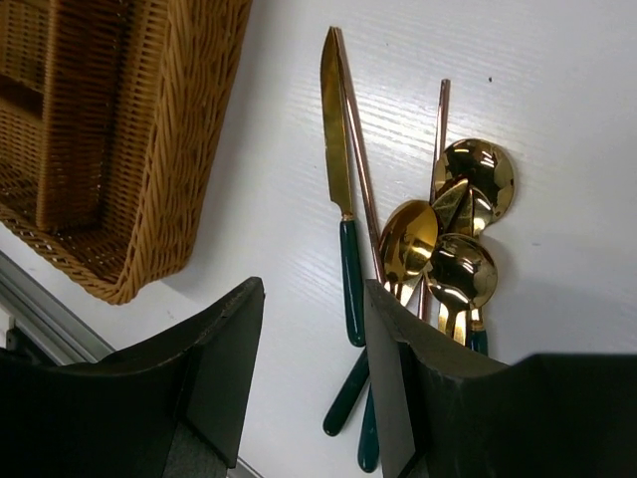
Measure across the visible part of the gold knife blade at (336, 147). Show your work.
True size: about 11.0 cm
Endpoints: (328, 31), (342, 214)
Apparent size = sqrt((342 - 328)^2 + (214 - 31)^2) = 184 px
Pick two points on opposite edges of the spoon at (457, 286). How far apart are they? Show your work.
True size: about 3.4 cm
Endpoints: (425, 270), (487, 301)
Apparent size = sqrt((487 - 425)^2 + (301 - 270)^2) = 69 px
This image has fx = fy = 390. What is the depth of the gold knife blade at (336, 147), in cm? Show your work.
Depth = focal length * true size / apparent size = 390 * 11.0 / 184 = 23.3 cm
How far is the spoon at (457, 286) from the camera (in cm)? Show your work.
Depth = focal length * true size / apparent size = 390 * 3.4 / 69 = 19.2 cm
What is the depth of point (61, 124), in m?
0.298
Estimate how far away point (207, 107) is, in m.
0.264
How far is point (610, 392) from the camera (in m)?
0.032
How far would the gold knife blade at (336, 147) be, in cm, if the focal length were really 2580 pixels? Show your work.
Depth = focal length * true size / apparent size = 2580 * 11.0 / 184 = 154.2 cm
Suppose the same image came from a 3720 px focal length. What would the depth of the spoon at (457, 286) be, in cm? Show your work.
Depth = focal length * true size / apparent size = 3720 * 3.4 / 69 = 183.3 cm
